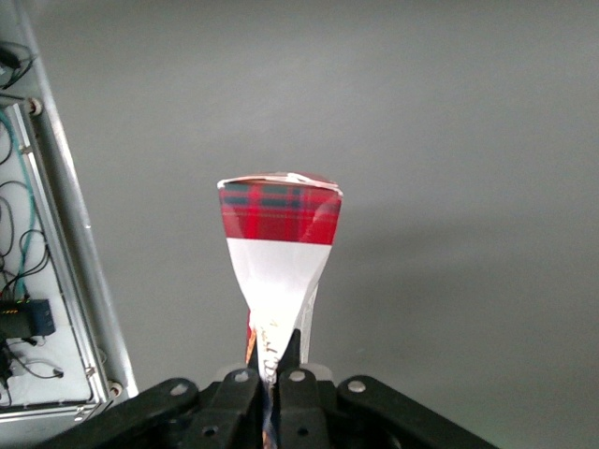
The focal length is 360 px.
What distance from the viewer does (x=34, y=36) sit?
0.511 metres

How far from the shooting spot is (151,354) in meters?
0.598

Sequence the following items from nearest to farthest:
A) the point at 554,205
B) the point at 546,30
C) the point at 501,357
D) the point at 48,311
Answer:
the point at 546,30, the point at 554,205, the point at 501,357, the point at 48,311

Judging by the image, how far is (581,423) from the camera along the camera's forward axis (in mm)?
565

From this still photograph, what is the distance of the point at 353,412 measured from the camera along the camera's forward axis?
0.102 m

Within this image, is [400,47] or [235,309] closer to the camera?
[400,47]

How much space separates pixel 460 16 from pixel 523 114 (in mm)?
153

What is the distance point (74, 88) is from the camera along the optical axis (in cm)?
51.9

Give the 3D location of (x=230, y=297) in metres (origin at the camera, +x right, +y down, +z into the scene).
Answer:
(-0.112, 0.107, 0.567)

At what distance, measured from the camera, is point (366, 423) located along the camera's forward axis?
0.100m

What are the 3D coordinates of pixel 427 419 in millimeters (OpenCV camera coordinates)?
(33, 50, 94)

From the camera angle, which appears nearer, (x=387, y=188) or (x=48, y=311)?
(x=387, y=188)

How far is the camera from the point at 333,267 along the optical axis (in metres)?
0.544

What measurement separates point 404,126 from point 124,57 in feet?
1.319

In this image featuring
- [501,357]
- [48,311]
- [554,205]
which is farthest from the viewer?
[48,311]

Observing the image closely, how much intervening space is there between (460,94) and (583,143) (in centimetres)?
17.8

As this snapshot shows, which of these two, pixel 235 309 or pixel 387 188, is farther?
pixel 235 309

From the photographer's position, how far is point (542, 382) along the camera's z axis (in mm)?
556

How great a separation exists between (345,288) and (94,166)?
16.51 inches

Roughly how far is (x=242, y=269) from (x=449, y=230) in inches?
17.74

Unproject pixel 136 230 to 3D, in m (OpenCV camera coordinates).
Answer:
(-0.255, 0.002, 0.556)

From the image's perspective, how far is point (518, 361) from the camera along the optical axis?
0.552 m

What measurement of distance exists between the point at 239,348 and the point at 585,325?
0.524 m
